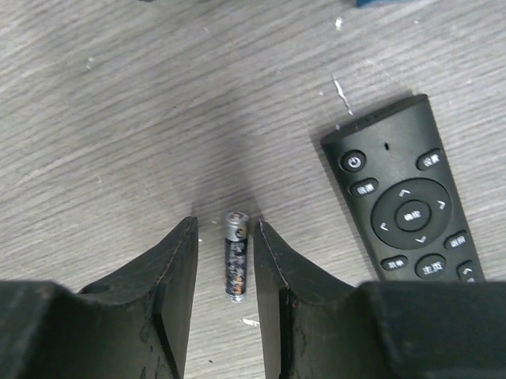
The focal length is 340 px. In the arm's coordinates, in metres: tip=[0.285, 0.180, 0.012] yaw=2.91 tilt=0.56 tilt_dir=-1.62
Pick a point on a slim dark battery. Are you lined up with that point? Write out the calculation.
Slim dark battery: at (236, 217)
Going straight down, the gripper lands at: (225, 229)
Offset right in the picture ≈ 0.005 m
Offset up in the picture ≈ 0.005 m
Picture right, in the arm's axes = (cos(yaw), sin(yaw)) = (cos(2.91), sin(2.91)) = (-0.973, 0.230)
Picture up, in the arm's axes = (-sin(yaw), cos(yaw)) = (-0.230, -0.973)
Move = offset right × picture right + offset up × picture up = 0.005 × (-0.973, 0.230) + 0.005 × (-0.230, -0.973) = (-0.006, -0.004) m
Goal = tip + move = (0.285, 0.180) + (-0.006, -0.004) = (0.279, 0.176) m
Length of the move = √((-0.006)² + (-0.004)²) = 0.007 m
Lined up (within 0.02 m)? 0.007 < 0.02, so yes
